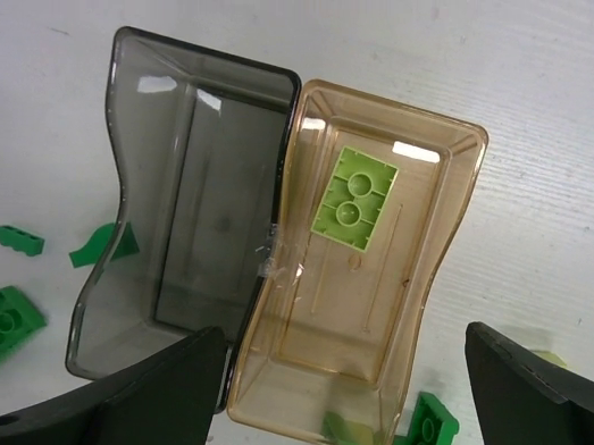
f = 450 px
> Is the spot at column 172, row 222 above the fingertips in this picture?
yes
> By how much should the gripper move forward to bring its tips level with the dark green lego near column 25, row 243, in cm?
~10.3 cm
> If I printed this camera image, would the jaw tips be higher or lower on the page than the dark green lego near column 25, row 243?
lower
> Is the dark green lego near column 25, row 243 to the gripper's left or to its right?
left
